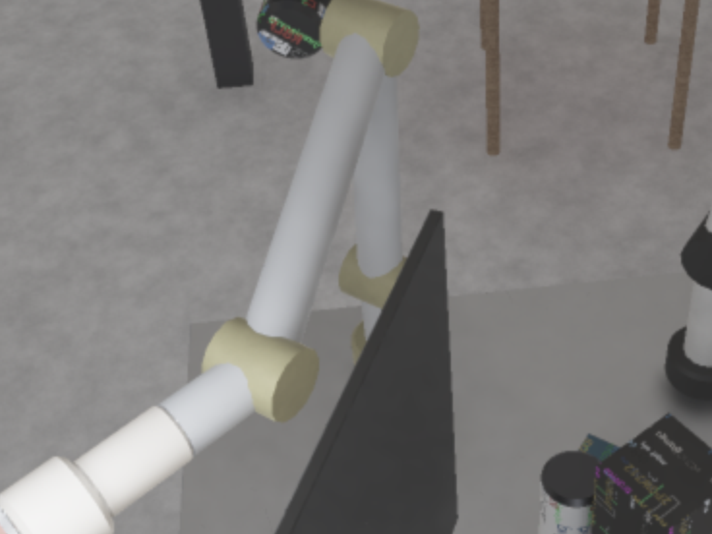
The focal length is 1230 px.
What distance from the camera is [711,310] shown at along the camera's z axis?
109.1 cm

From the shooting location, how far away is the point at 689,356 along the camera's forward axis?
115.0cm

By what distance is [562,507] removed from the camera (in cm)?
94.5

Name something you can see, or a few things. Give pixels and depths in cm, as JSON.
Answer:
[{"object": "jar", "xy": [296, 0], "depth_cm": 112.8}, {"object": "can", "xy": [565, 519], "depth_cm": 95.3}]

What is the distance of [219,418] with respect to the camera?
815 mm

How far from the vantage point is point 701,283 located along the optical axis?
1063 mm

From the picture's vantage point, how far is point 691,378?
3.741 ft

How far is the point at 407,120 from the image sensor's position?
2666mm

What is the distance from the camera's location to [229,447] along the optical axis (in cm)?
117.2
